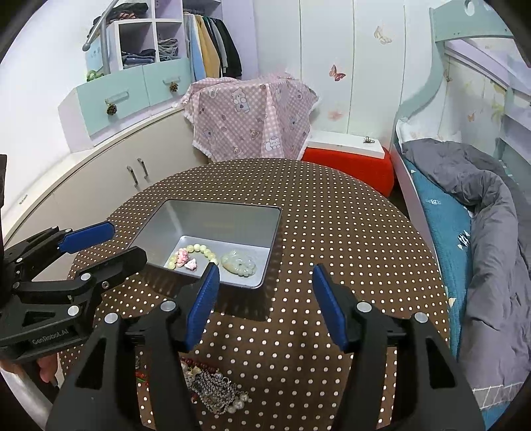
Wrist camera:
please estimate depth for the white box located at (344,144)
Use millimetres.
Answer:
Around 1274 millimetres
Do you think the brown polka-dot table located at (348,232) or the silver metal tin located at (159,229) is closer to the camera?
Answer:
The silver metal tin
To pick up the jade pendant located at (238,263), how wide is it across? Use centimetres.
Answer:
Around 2.4 centimetres
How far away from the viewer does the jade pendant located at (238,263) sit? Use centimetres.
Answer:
Around 22.5 centimetres
